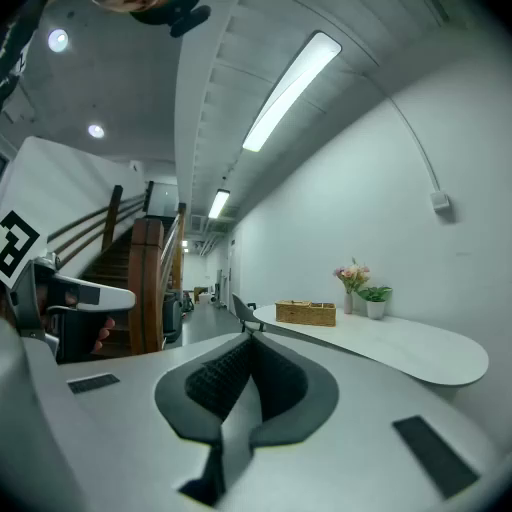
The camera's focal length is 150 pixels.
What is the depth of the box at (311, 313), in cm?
77.5
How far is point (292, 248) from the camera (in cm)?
161.7
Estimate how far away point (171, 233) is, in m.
1.67
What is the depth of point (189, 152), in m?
1.51
